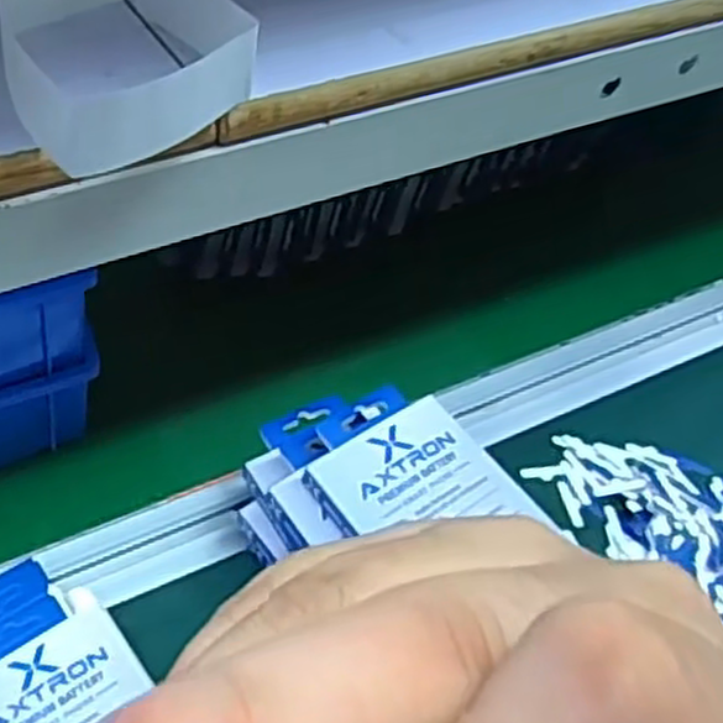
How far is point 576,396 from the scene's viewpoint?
58.0 centimetres

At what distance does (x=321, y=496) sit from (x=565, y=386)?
21.3 cm

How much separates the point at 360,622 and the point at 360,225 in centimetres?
50.9

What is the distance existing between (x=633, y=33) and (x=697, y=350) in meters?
0.263

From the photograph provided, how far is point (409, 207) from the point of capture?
0.627m

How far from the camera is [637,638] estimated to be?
10.3 cm

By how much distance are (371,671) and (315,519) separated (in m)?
0.319

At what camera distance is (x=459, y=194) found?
65.6 centimetres

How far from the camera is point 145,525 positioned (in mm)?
462

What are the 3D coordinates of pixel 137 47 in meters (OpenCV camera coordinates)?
(-0.083, -0.117, 0.335)

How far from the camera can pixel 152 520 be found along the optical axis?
46.4cm

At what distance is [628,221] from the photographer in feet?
2.665

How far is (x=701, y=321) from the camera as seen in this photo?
64.4 centimetres

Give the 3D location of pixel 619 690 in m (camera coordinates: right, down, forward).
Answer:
(0.024, 0.031, 0.100)

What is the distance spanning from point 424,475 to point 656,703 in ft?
1.088

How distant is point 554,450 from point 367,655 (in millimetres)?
452

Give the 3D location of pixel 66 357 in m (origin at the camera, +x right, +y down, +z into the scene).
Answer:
(-0.142, -0.002, 0.439)

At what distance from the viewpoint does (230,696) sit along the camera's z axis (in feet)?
0.330
